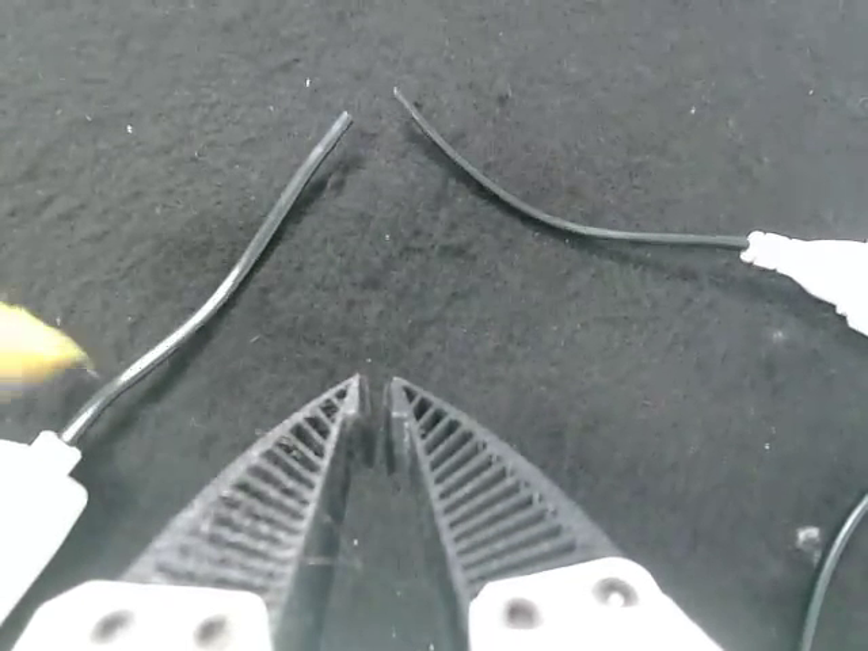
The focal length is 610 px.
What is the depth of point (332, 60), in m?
0.220
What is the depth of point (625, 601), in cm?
7.7
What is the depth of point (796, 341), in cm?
18.9
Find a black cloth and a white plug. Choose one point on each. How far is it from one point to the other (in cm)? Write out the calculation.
Black cloth: at (570, 312), depth ≈ 19.2 cm
White plug: at (814, 265), depth ≈ 18.3 cm
Gap in the image plane ≈ 7.1 cm
Depth gap = 19.2 − 18.3 = 0.9 cm
Total distance = √(gap in the image plane² + depth gap²) = √(7.1² + 0.9²) = 7.2 cm
